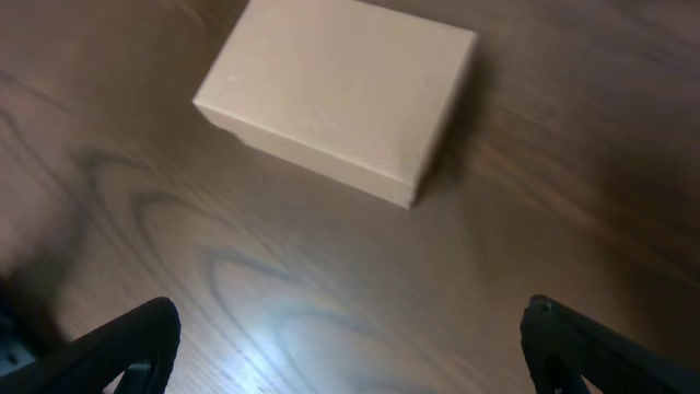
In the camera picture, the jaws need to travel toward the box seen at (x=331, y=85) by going up.
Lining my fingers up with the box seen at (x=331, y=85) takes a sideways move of 1.3 centimetres to the left.
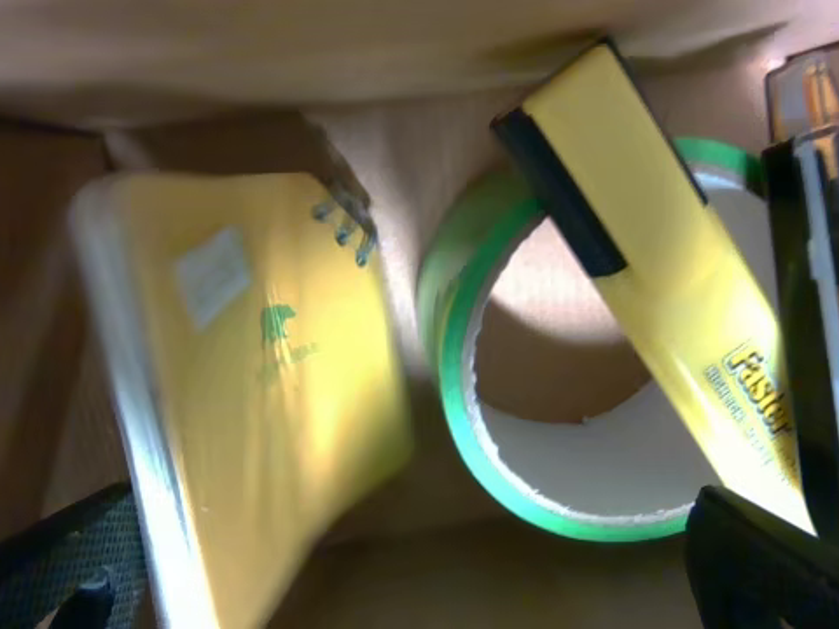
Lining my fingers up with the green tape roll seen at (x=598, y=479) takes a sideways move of 4.5 centimetres to the right.
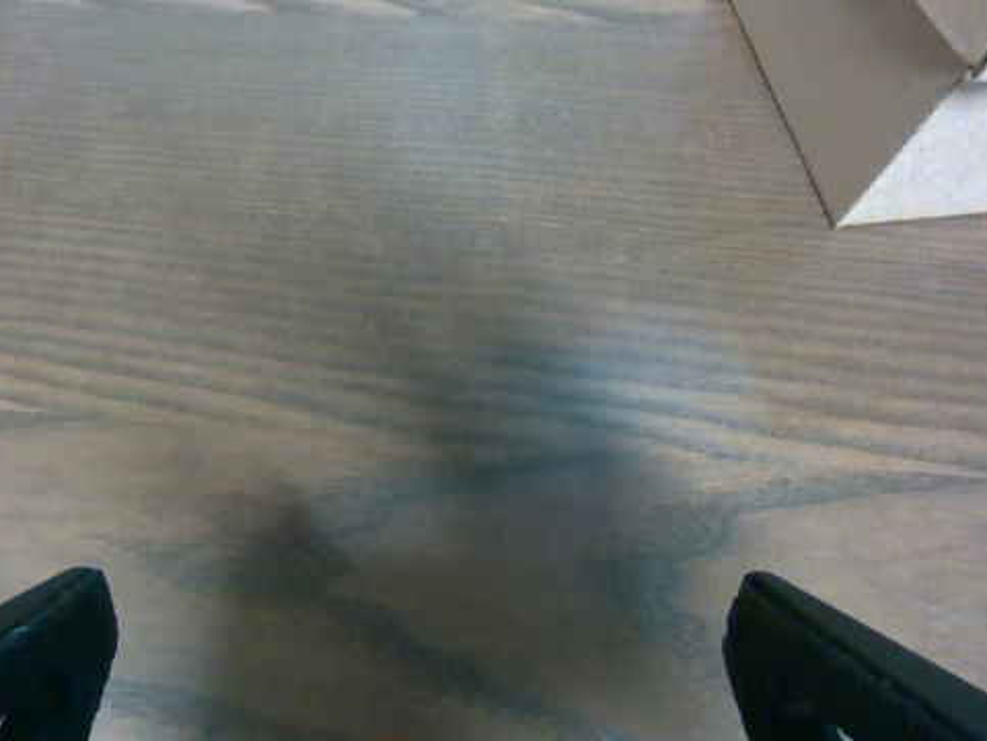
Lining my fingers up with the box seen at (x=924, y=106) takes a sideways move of 13.5 centimetres to the right.
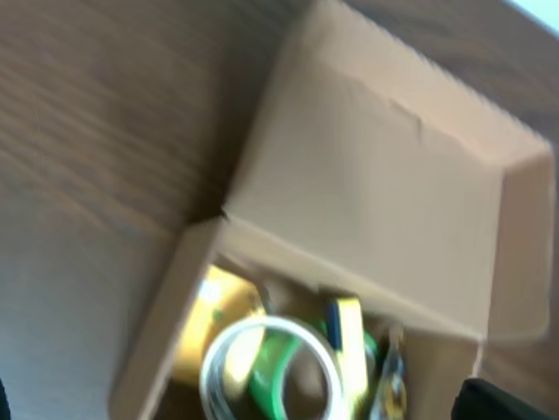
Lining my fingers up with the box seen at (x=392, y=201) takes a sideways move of 10.3 centimetres to the right.
